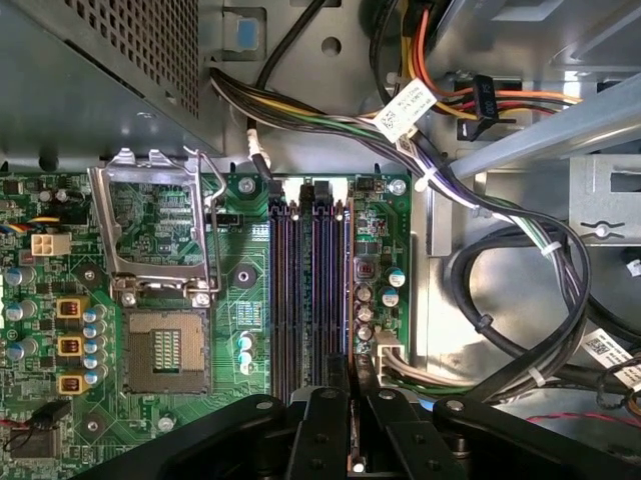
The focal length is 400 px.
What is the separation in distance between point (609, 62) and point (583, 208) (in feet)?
0.24

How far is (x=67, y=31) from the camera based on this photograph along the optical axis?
73mm

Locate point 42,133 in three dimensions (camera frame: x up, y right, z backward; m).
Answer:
(0.041, -0.103, -0.144)

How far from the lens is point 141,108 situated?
114mm

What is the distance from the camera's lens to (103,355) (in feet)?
0.63

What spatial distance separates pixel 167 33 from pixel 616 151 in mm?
166

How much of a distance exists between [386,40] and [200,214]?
0.12m

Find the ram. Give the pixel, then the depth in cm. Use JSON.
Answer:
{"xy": [348, 289], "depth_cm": 18.1}

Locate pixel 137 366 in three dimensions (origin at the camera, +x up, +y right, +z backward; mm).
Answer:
(-59, -89, -191)

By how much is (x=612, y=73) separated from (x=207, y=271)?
0.21 m

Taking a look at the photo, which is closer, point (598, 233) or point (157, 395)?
point (598, 233)

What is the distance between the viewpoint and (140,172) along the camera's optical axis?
161 millimetres

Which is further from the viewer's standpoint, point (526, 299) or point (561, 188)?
point (526, 299)

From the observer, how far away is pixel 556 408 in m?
0.21

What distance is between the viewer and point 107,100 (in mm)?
107

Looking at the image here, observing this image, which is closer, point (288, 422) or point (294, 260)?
point (288, 422)

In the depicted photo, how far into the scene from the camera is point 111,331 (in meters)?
0.19

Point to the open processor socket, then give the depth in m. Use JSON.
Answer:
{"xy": [164, 351], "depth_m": 0.192}

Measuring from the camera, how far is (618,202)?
0.486ft
